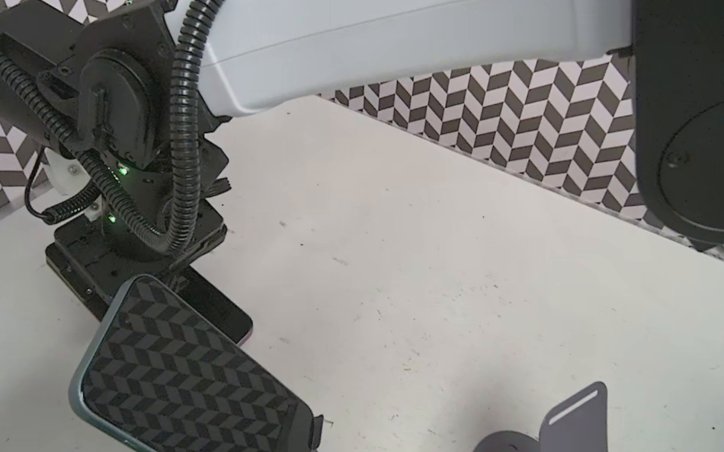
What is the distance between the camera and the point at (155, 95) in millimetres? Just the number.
243
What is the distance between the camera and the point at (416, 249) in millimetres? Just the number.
515
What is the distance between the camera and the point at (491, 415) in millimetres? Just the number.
399
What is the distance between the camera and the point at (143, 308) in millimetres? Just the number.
244
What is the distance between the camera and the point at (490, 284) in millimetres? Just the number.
490
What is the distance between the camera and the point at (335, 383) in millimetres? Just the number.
410
